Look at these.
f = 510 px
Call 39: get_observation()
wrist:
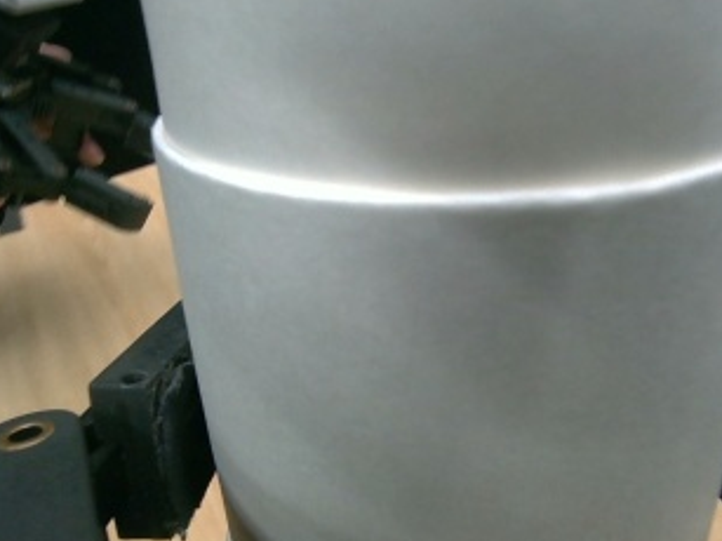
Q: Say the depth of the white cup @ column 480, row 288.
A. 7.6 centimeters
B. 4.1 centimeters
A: B
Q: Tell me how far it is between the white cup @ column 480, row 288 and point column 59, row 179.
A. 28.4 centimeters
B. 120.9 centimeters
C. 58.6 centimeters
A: A
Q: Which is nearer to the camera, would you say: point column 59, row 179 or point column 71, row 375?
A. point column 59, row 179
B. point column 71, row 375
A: A
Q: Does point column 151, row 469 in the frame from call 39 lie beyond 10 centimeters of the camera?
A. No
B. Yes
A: A
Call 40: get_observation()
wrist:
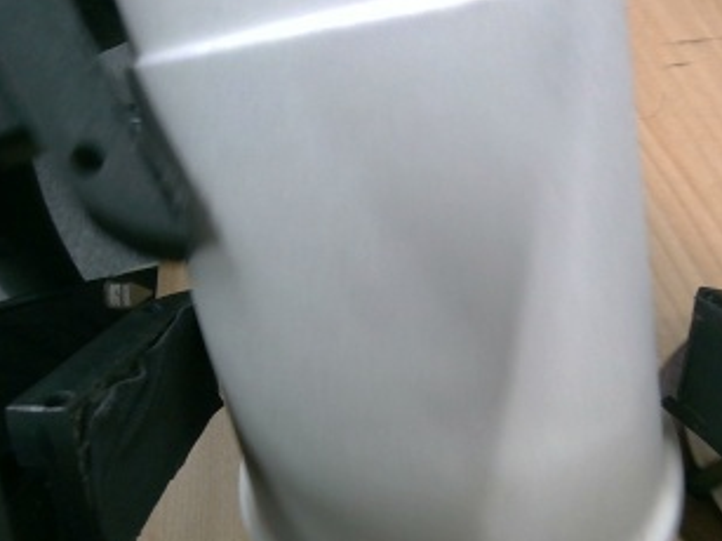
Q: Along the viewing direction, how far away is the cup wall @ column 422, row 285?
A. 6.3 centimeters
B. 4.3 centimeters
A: A
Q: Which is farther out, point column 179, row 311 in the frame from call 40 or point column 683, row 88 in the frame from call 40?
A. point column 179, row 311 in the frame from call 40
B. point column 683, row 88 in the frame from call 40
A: B
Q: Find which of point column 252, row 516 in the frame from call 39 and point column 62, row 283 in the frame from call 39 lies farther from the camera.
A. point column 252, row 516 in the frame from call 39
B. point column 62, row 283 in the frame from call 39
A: B
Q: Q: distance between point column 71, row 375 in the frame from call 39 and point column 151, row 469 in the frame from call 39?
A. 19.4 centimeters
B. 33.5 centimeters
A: B
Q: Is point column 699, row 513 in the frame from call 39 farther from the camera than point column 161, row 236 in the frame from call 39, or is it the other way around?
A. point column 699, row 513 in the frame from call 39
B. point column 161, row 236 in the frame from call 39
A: B
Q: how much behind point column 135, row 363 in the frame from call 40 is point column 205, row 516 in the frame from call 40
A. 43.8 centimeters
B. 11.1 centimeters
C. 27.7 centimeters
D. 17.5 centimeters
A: B
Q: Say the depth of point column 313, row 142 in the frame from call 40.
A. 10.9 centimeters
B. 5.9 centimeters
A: B
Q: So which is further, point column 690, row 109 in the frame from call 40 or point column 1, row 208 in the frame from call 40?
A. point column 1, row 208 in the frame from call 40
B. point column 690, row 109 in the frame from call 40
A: A
